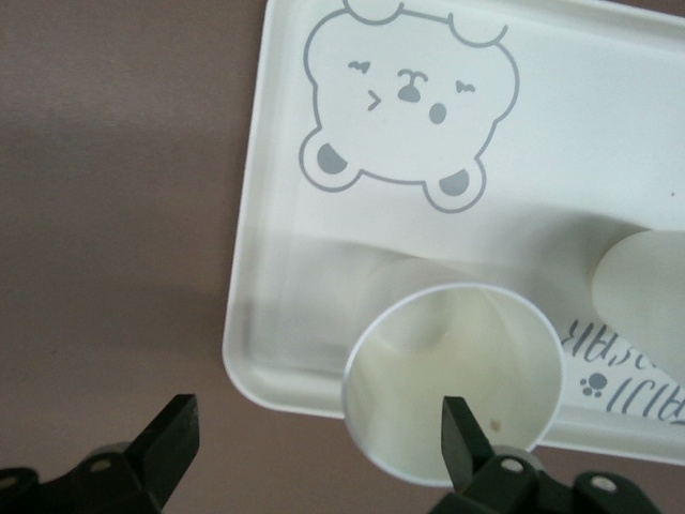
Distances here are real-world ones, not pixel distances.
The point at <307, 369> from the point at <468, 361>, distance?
About 8.5 centimeters
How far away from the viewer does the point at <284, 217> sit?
About 20.8 centimeters
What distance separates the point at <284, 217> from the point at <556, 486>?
About 15.5 centimeters
